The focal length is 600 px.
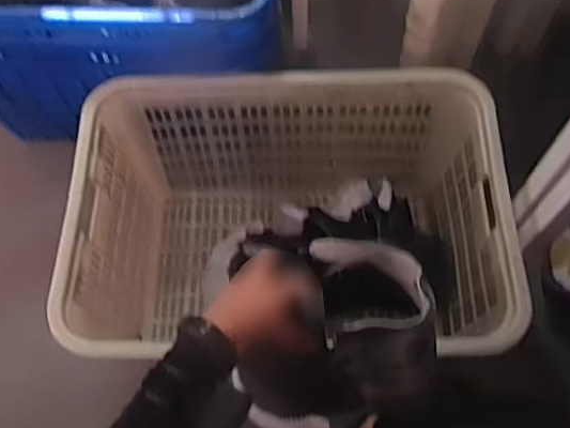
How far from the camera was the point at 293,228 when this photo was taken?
1419 millimetres

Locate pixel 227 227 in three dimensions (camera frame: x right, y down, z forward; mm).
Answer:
(-138, 30, 1445)

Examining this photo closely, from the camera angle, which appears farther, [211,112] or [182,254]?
[182,254]

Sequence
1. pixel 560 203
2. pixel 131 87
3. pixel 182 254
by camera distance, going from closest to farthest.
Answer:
pixel 560 203 → pixel 131 87 → pixel 182 254

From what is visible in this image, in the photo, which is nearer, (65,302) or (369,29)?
(65,302)

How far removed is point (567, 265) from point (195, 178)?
85.1 centimetres

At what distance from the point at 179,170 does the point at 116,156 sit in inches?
8.61

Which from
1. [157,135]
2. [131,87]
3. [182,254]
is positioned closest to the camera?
[131,87]

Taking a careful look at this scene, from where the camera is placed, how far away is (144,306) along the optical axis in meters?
1.319

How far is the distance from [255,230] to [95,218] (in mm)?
345

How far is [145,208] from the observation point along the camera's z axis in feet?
4.479

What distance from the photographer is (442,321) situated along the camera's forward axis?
130.7cm

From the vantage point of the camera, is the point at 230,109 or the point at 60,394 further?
the point at 60,394

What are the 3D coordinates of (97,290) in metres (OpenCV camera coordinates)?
(-0.342, 0.138, 1.110)

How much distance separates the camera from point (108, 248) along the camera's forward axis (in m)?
1.161

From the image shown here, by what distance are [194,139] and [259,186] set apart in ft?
0.695

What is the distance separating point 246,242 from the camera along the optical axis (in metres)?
1.304

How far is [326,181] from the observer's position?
56.96 inches

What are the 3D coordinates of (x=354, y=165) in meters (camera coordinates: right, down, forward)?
(0.161, -0.114, 1.398)

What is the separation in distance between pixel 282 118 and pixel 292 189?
261mm

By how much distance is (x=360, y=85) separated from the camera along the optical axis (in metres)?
1.142

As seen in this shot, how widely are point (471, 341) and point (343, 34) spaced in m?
1.238

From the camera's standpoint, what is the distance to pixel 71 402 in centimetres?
193.8
